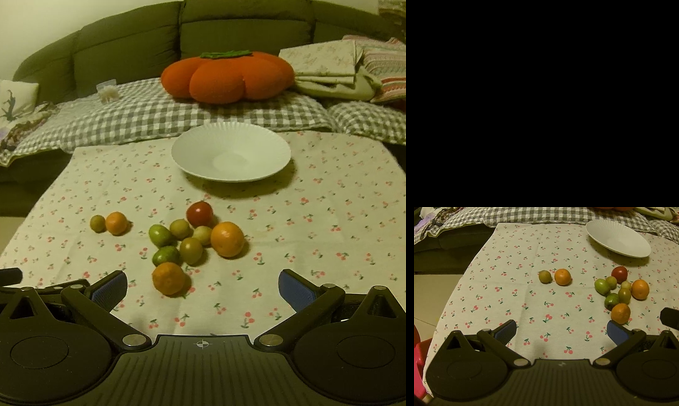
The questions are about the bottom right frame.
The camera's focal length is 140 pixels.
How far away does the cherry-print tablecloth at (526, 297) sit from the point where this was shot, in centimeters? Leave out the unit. 27.0
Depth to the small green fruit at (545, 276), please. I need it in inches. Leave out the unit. 11.3
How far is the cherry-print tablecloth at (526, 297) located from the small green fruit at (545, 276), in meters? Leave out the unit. 0.059
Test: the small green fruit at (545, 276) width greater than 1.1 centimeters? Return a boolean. true
